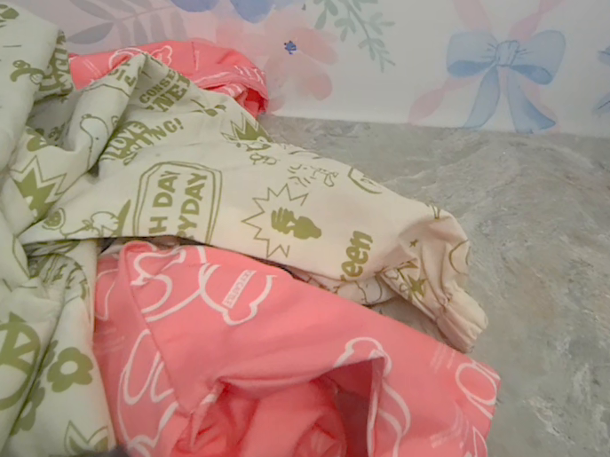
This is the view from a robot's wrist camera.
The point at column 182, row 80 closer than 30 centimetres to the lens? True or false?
False
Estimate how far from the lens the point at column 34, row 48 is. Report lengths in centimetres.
36.0 centimetres
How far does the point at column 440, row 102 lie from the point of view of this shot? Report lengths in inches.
25.3 inches
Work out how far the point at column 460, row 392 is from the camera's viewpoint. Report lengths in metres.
0.304 metres
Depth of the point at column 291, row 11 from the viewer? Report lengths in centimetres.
57.5 centimetres
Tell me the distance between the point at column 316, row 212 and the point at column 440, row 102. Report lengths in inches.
15.5 inches
